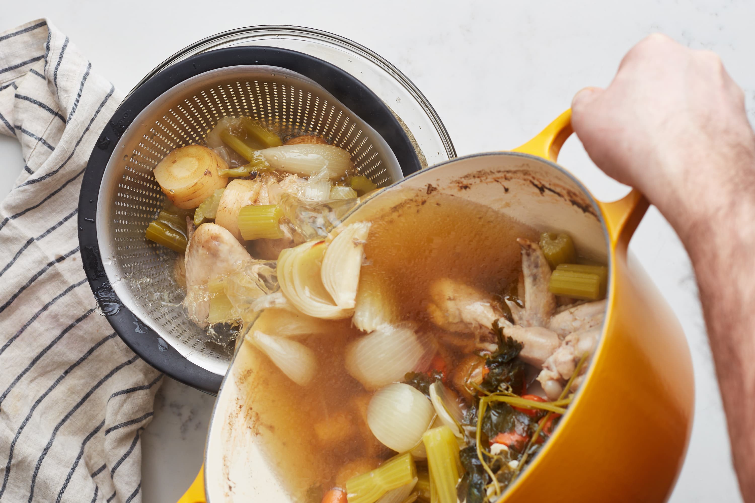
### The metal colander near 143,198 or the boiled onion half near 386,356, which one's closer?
boiled onion half

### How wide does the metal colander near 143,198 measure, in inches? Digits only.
9.4

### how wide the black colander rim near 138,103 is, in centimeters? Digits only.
22.6

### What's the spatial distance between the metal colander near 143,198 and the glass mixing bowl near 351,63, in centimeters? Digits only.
19.2

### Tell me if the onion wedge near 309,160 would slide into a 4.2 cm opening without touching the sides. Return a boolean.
true

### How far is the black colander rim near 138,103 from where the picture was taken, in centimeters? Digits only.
44.2

